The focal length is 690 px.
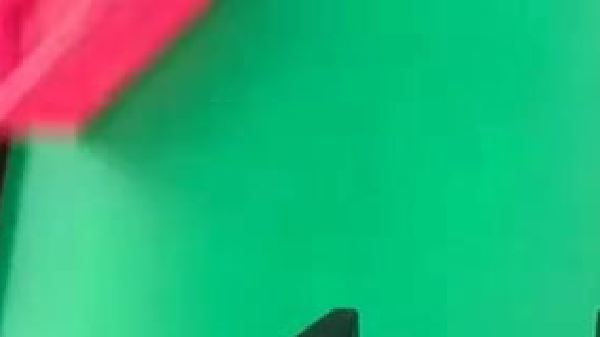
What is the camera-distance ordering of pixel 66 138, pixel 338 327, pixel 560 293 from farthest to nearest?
1. pixel 66 138
2. pixel 560 293
3. pixel 338 327

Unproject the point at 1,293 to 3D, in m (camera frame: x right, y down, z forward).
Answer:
(-0.175, 0.075, 0.437)

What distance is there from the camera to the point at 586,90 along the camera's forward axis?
268mm

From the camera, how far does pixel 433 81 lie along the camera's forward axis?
309 millimetres

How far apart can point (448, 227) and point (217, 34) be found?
6.88 inches

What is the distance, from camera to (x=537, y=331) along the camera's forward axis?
257mm

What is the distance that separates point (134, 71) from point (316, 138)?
0.436 feet

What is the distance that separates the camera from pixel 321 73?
0.34 m

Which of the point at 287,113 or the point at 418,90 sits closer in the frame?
the point at 418,90

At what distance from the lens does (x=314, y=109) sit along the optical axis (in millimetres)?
341

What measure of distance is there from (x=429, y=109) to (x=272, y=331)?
0.417 feet

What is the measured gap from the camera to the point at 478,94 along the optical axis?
295mm

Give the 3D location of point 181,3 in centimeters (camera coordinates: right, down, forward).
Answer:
(-6.1, -8.7, 38.8)

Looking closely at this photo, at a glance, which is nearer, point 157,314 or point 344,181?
point 344,181

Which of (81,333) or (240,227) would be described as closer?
(240,227)

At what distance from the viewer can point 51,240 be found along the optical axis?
423 millimetres

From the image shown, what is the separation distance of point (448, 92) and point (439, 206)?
5.2 cm

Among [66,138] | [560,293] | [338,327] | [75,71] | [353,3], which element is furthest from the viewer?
[66,138]

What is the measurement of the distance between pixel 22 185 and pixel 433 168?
0.27 m

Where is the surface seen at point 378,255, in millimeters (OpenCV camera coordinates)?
(35, 39, 304)

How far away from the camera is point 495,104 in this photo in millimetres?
289

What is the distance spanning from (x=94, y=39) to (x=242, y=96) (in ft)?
0.26

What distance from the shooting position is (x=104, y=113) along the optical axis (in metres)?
0.42
